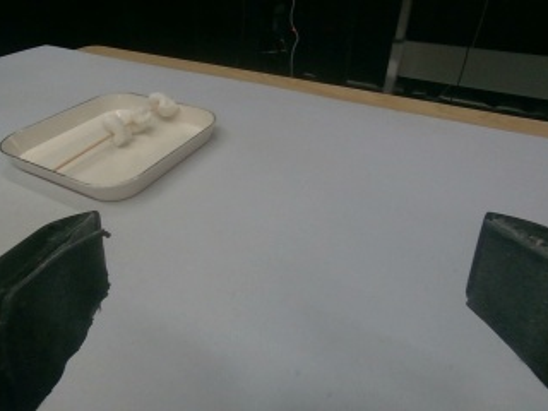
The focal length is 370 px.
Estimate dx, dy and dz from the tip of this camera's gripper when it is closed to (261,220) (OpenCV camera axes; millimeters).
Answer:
(-10, 4, 147)

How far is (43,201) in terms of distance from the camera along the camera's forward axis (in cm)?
27.0

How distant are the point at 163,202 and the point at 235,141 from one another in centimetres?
10.8

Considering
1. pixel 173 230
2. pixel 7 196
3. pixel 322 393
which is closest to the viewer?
pixel 322 393

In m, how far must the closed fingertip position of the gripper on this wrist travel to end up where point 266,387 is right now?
0.093

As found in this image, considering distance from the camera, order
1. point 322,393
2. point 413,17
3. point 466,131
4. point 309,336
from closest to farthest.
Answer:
point 322,393 → point 309,336 → point 466,131 → point 413,17

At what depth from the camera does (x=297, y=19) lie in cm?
176.9

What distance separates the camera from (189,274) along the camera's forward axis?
0.218 metres

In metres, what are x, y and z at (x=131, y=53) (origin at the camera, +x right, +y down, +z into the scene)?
(-0.261, -0.276, 0.658)

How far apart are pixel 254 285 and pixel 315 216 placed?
2.98 inches

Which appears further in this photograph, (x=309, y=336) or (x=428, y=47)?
(x=428, y=47)

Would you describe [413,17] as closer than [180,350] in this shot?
No

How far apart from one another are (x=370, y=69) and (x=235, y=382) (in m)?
1.757

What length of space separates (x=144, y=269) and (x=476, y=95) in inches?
67.63

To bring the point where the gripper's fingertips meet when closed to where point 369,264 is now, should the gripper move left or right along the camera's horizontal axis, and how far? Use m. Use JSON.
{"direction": "right", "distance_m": 0.056}

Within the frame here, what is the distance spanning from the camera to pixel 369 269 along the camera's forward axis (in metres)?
0.226

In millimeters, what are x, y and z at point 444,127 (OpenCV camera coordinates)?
(169, -78, 382)

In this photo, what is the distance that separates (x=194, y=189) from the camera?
287 millimetres

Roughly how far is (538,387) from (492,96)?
168.2cm

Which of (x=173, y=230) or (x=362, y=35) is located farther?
(x=362, y=35)

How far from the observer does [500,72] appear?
1.501 meters

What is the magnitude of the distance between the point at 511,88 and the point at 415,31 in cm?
43.3

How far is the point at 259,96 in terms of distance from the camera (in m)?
0.444

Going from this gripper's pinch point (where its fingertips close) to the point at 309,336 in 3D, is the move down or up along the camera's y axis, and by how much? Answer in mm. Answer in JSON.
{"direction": "down", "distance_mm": 59}

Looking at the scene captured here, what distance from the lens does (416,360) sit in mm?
181

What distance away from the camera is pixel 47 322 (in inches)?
2.40

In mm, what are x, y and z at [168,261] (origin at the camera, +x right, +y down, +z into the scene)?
(-65, 34, 225)
